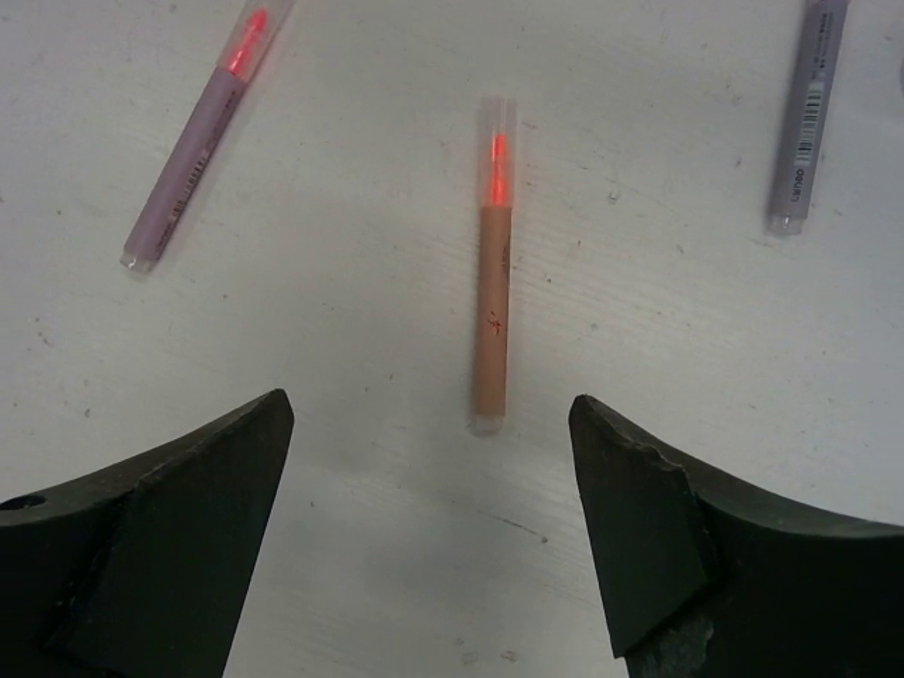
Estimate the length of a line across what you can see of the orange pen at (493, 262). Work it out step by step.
True size ≈ 12.5 cm
Edge pixels: (487, 433), (499, 98)
Size in the image = √((499 - 487)² + (433 - 98)²) = 335 px
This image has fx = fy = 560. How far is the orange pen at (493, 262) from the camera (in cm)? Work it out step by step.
Depth = focal length × true size / size in the image = 560 × 12.5 / 335 = 20.9 cm
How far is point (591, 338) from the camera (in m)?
0.207
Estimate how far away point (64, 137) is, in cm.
21.1
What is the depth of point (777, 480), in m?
0.207
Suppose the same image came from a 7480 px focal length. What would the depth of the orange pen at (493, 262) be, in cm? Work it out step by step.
Depth = focal length × true size / size in the image = 7480 × 12.5 / 335 = 279.1 cm
